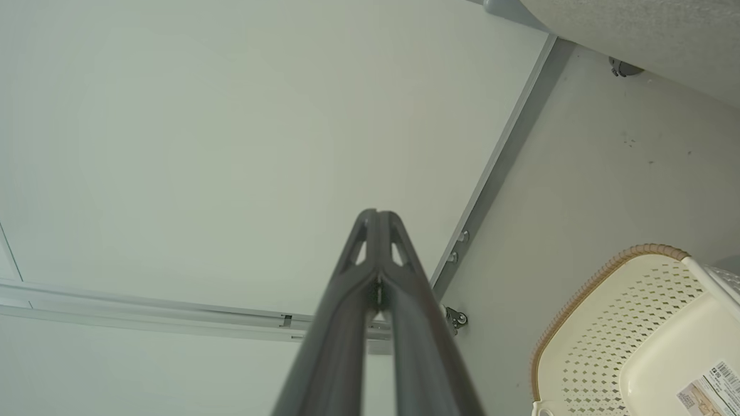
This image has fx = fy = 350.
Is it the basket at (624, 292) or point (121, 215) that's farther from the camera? point (121, 215)
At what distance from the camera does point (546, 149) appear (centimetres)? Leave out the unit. 76.8
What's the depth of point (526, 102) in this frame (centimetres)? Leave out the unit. 79.4
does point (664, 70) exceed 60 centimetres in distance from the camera no
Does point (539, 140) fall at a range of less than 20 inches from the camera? no
